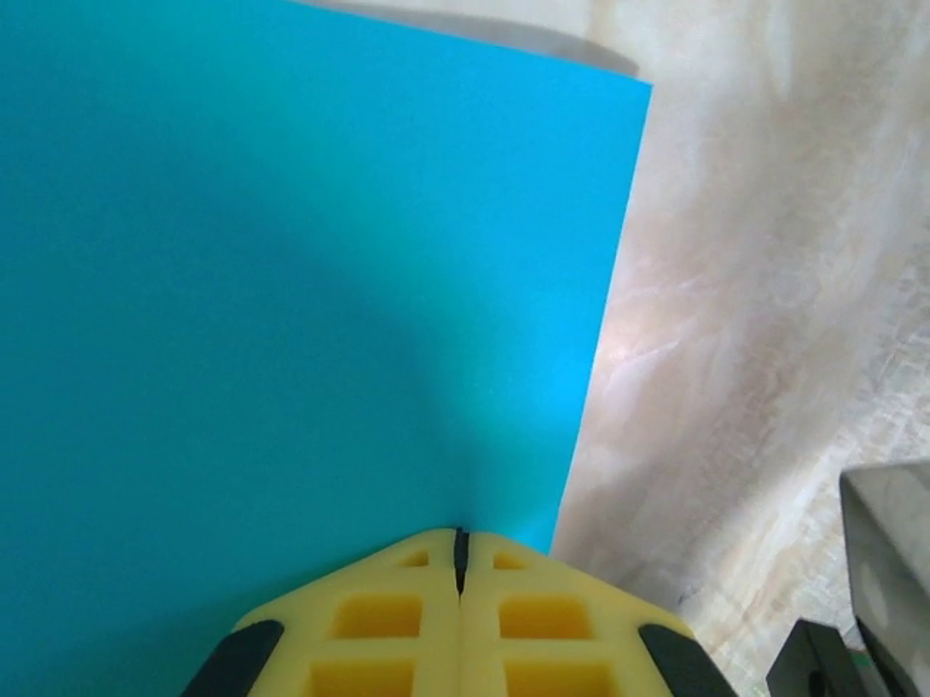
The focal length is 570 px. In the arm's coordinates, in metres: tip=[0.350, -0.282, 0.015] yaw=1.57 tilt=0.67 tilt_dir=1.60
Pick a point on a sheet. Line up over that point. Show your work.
Sheet: pixel (278, 291)
Going straight down, the gripper lands at: (455, 557)
Offset right in the picture ≈ -0.024 m
Offset up in the picture ≈ 0.051 m
Picture right, in the arm's axes = (cos(yaw), sin(yaw)) = (cos(1.57), sin(1.57)) = (0.001, 1.000)
Picture up, in the arm's axes = (-sin(yaw), cos(yaw)) = (-1.000, 0.001)
Move = offset right · picture right + offset up · picture up = -0.024 · (0.001, 1.000) + 0.051 · (-1.000, 0.001) = (-0.051, -0.024) m
New position = tip + move = (0.350, -0.282) + (-0.051, -0.024) = (0.299, -0.306) m
Length of the move = √((-0.051)² + (-0.024)²) = 0.056 m
Lined up to begin with (within 0.02 m)? 0.056 ≥ 0.02, so no
